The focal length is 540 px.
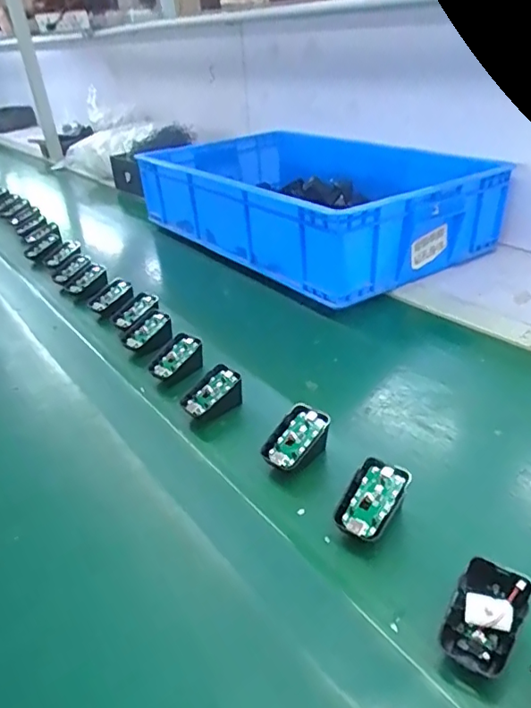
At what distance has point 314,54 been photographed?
50.51 inches

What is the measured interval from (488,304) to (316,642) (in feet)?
1.888

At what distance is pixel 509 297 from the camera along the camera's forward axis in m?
0.806

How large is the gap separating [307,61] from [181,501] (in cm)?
117.3

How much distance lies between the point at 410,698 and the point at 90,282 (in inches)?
31.36

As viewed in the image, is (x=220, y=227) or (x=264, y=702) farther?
(x=220, y=227)

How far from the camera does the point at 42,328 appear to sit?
2.683ft

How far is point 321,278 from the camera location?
80.8cm

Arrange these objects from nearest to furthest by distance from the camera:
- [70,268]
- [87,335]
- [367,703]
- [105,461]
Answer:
[367,703] < [105,461] < [87,335] < [70,268]

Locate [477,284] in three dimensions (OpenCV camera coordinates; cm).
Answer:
(33.3, -10.9, 85.2)

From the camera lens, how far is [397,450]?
1.802 feet

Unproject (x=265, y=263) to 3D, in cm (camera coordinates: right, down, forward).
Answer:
(0.1, -15.5, 92.7)

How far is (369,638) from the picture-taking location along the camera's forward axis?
368 mm

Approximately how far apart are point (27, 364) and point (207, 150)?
85.1cm

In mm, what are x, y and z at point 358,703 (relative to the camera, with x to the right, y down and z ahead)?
(57, 215, 334)

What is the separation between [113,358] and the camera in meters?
0.783

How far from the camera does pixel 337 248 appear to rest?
76.0 cm

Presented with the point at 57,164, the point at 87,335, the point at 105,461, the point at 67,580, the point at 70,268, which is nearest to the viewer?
the point at 67,580

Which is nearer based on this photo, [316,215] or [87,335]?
[316,215]

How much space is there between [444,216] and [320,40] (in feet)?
2.235

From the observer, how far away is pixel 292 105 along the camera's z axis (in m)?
1.383

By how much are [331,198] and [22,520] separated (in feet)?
2.775

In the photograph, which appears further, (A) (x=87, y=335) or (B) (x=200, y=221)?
(B) (x=200, y=221)
